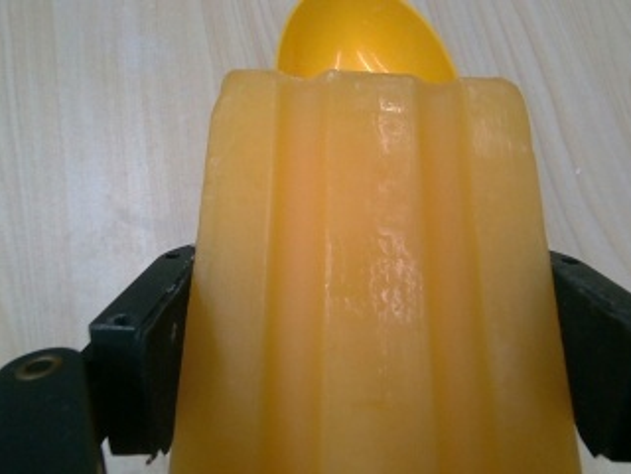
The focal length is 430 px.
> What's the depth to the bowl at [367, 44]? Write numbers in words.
nineteen centimetres
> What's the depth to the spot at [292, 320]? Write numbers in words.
eight centimetres
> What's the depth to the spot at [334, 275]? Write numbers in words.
eight centimetres
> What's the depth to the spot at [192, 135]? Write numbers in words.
twenty-three centimetres
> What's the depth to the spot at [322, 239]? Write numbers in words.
eight centimetres
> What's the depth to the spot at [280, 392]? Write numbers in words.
seven centimetres
